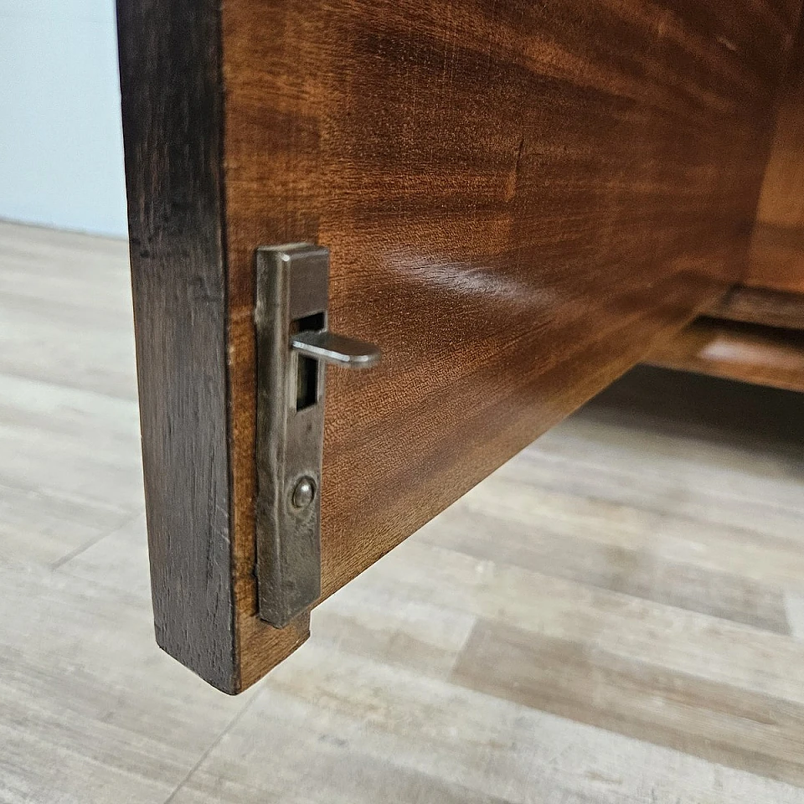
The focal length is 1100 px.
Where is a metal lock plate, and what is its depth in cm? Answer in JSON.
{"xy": [293, 420], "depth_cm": 20.9}
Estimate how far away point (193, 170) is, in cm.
18.6
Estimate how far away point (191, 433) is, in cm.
20.5
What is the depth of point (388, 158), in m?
0.219
